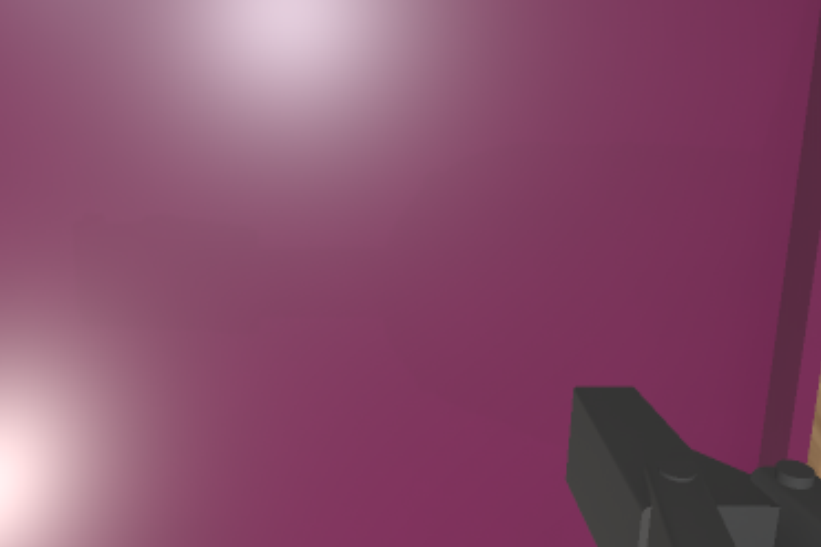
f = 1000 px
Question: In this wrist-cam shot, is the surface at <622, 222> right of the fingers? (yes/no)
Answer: yes

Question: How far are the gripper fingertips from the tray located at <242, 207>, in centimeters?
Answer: Right now, the tray located at <242, 207> is 10.2 cm from the gripper tips.

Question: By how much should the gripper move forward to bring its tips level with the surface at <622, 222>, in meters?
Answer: Along where the gripper points, the separation between its tips and the surface at <622, 222> is 0.101 m.

